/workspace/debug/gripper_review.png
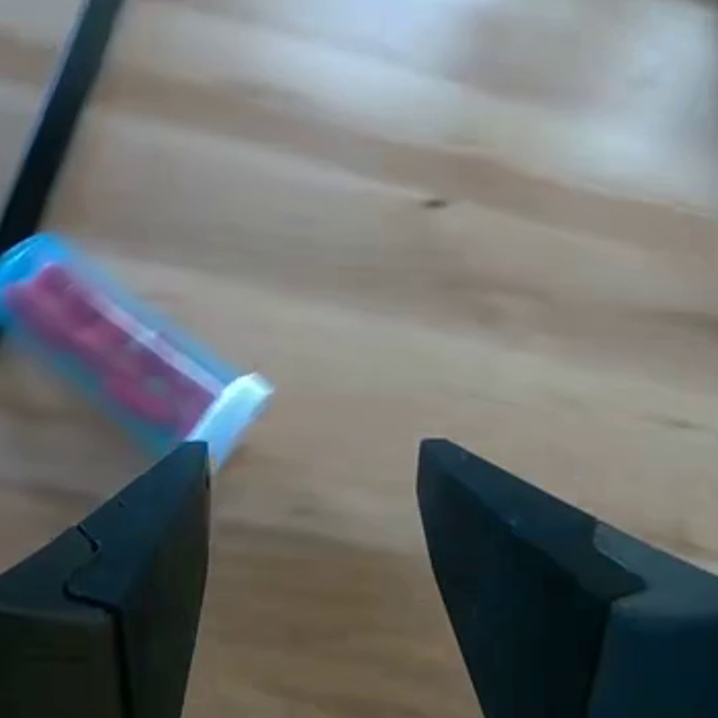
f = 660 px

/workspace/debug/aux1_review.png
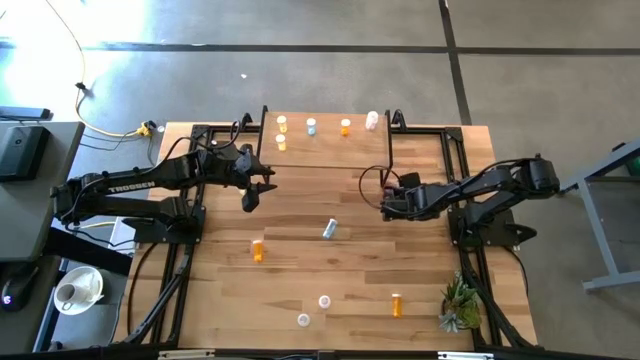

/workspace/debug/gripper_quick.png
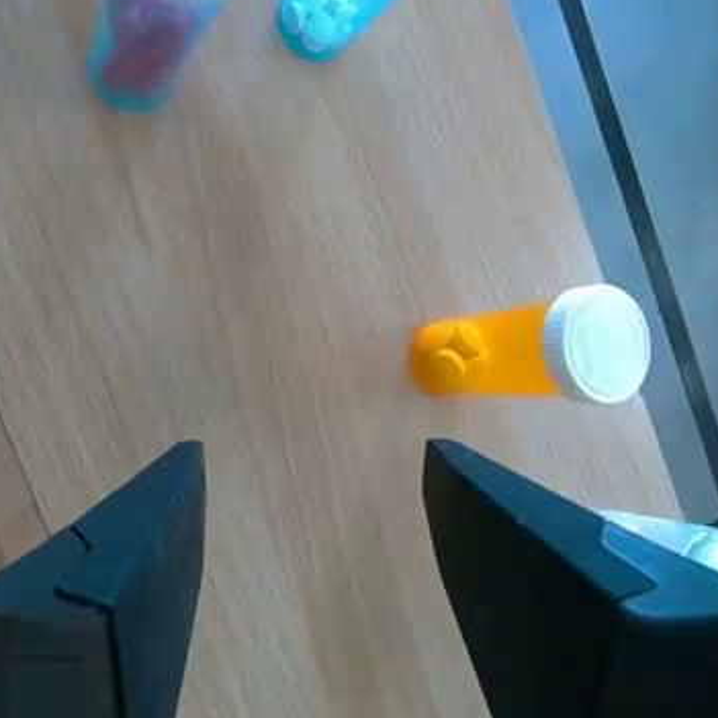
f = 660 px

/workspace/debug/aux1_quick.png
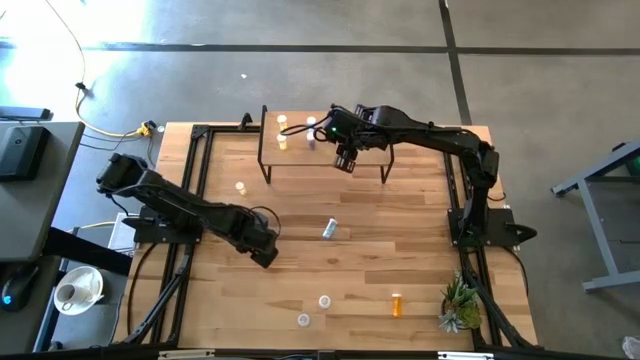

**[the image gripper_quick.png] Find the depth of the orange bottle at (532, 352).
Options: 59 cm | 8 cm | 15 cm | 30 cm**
15 cm

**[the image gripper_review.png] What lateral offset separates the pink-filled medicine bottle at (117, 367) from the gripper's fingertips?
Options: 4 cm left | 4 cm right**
4 cm left

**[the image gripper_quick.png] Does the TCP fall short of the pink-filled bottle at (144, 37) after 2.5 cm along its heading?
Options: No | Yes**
Yes

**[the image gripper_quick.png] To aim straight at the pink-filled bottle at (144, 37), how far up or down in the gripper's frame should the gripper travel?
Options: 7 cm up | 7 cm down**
7 cm up

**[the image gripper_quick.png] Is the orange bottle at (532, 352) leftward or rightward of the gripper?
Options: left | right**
right

